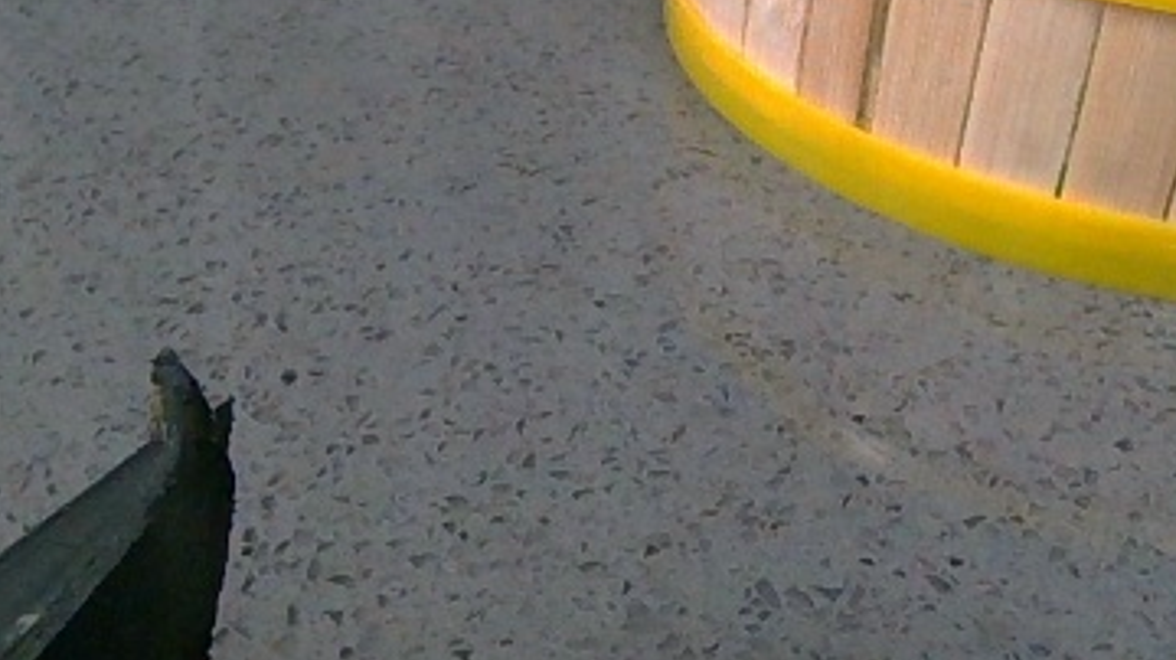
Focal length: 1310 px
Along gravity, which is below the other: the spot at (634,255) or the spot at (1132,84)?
The spot at (634,255).

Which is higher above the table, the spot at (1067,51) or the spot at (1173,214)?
The spot at (1067,51).

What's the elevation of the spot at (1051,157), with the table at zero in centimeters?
2.3 cm.

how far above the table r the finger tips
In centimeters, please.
6.3 cm.

